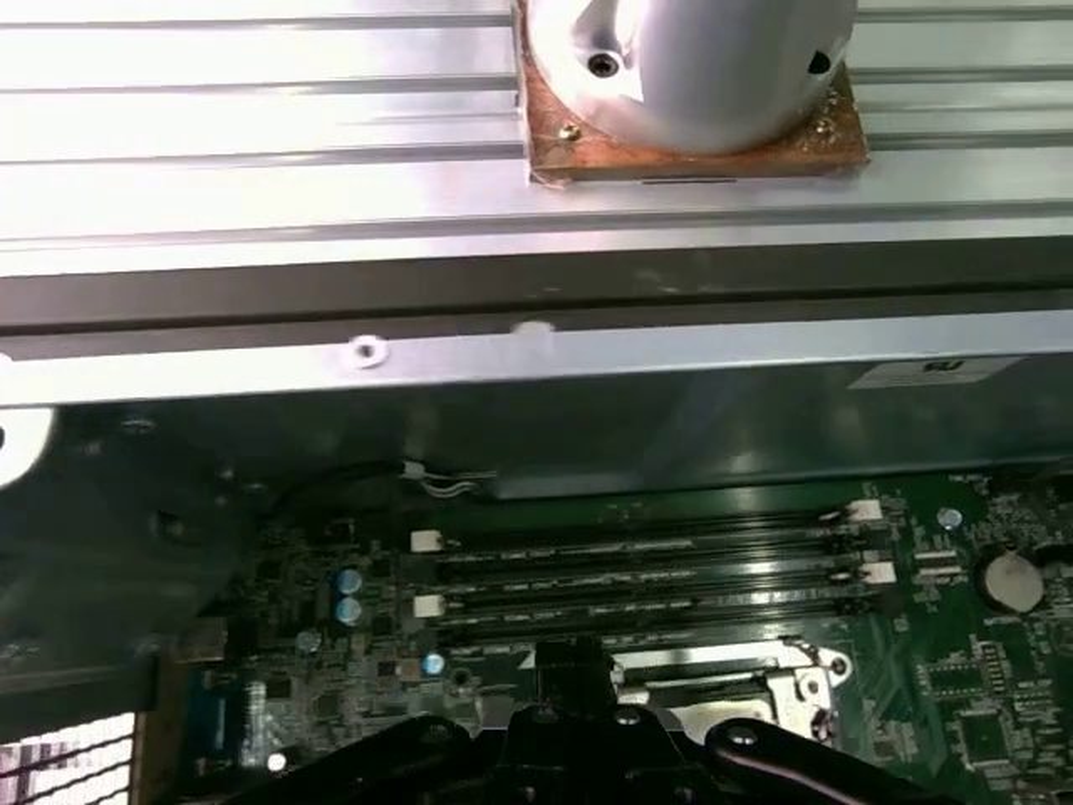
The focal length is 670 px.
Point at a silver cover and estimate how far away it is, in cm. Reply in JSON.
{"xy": [683, 74], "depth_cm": 26.6}
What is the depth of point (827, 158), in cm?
30.1
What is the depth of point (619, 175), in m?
0.299
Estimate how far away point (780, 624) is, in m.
0.225
